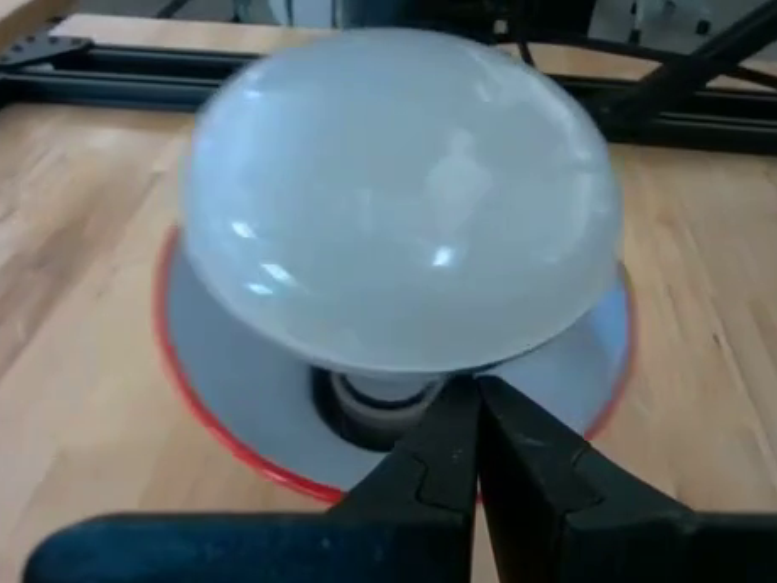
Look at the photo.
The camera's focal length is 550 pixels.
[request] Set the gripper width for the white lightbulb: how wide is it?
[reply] 9.0 cm
